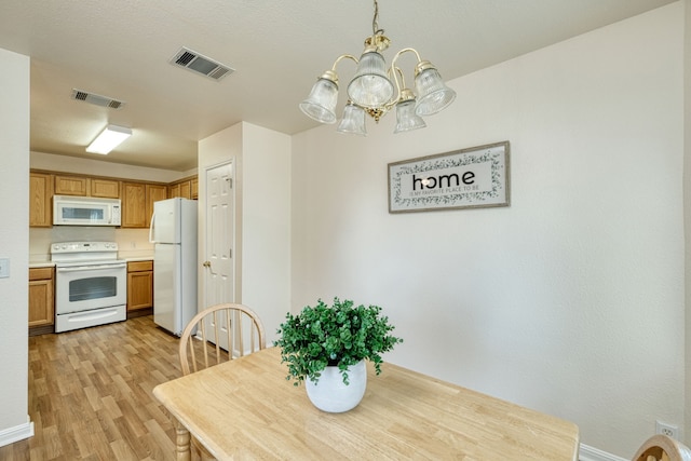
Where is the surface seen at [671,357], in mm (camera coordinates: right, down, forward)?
(1604, 628, 1520)

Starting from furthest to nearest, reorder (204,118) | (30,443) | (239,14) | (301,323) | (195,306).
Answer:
(195,306) → (204,118) → (30,443) → (239,14) → (301,323)

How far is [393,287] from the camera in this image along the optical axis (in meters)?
2.61

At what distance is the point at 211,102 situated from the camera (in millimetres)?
2623

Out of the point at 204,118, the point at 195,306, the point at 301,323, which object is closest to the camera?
the point at 301,323

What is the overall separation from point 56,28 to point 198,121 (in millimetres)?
1381

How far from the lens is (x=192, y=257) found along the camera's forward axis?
398cm

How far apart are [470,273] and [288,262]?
79.2 inches

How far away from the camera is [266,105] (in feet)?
8.87

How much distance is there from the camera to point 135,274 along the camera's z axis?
184 inches

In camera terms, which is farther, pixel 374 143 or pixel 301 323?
pixel 374 143

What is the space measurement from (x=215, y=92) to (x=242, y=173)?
82 cm

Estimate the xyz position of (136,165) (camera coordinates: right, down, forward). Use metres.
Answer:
(-3.47, -1.08, 5.12)

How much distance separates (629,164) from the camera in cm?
163

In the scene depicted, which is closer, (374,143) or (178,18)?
(178,18)

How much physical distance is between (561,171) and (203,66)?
2.37 m

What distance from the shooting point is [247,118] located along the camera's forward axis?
300 cm

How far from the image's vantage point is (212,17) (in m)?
1.62

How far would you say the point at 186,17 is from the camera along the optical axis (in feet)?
5.29

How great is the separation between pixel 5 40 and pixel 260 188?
191 cm

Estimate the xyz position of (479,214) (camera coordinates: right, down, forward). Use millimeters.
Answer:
(935, -113, 2146)

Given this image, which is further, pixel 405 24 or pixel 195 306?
pixel 195 306

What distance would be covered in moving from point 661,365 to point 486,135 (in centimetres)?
157
